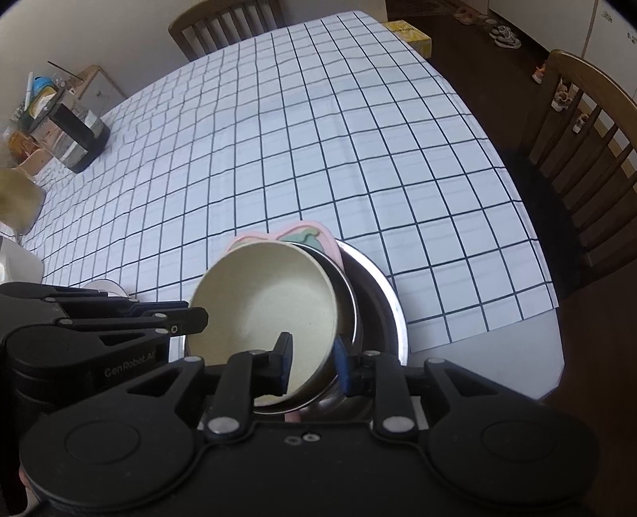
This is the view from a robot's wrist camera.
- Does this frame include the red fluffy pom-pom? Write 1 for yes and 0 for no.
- 0
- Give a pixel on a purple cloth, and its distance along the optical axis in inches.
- I don't see the purple cloth anywhere in the frame.
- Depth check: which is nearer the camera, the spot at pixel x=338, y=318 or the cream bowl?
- The spot at pixel x=338, y=318.
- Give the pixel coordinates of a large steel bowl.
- x=388, y=302
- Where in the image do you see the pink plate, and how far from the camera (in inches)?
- x=311, y=235, 8.4 in
